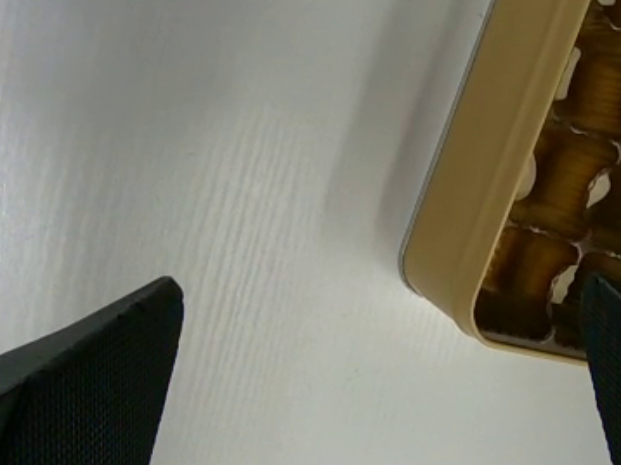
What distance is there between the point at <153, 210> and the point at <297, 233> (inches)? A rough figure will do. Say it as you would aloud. Two inches.
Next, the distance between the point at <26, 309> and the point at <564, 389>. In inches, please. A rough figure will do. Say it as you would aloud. Eleven inches.
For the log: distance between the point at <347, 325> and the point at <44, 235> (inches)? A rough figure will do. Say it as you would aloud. Five inches.
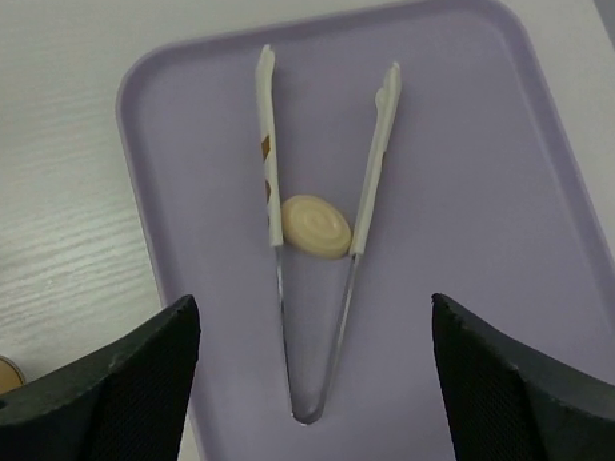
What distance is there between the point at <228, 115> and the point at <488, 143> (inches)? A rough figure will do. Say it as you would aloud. Five inches.
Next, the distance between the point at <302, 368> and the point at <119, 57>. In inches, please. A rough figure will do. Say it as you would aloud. Seven inches.
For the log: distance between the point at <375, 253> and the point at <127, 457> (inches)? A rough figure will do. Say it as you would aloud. Seven inches.
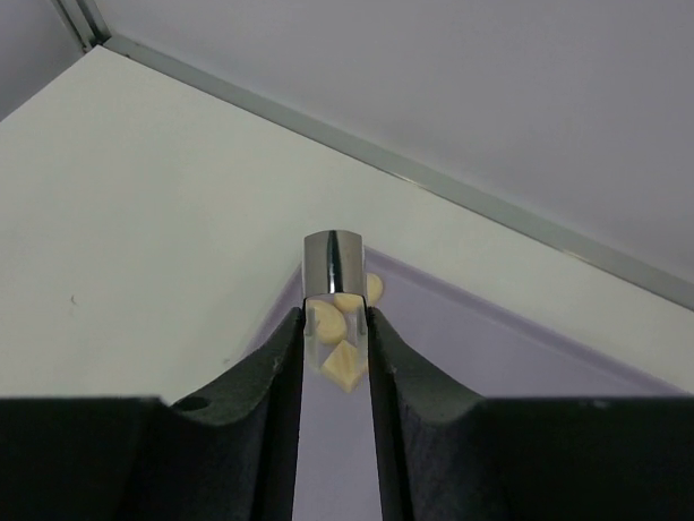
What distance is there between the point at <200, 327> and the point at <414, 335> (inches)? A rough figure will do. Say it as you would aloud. Six inches.
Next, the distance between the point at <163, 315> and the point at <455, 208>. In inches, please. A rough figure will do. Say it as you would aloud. Ten inches.
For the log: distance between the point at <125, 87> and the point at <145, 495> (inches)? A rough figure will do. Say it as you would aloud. Nineteen inches.
